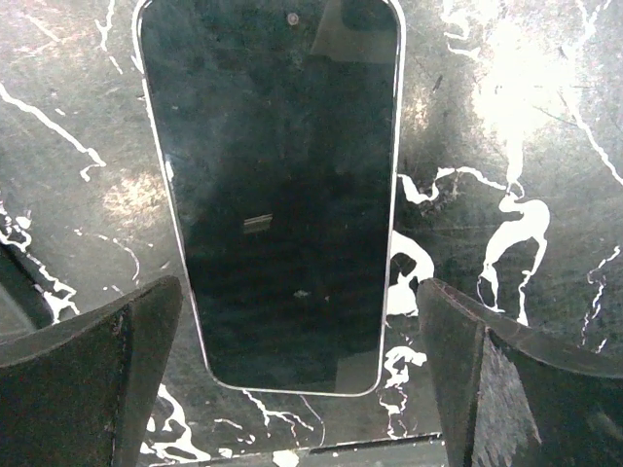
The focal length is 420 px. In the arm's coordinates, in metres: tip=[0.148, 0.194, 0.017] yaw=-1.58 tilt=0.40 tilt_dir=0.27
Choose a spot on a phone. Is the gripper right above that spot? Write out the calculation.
Phone: pixel (274, 73)
Spot straight below the gripper: (299, 278)
Gap right in the picture ≈ -0.006 m
Gap up in the picture ≈ 0.070 m
Picture right, in the arm's axes = (cos(yaw), sin(yaw)) = (cos(-1.58), sin(-1.58)) = (-0.009, -1.000)
Picture up, in the arm's axes = (-sin(yaw), cos(yaw)) = (1.000, -0.009)
Move = gap right * picture right + gap up * picture up = -0.006 * (-0.009, -1.000) + 0.070 * (1.000, -0.009) = (0.070, 0.005) m
Target = tip + move = (0.148, 0.194) + (0.070, 0.005) = (0.218, 0.199) m
Distance to move = sqrt(0.070^2 + 0.005^2) = 0.070 m
Lined up (within 0.02 m)? 0.070 >= 0.02, so no
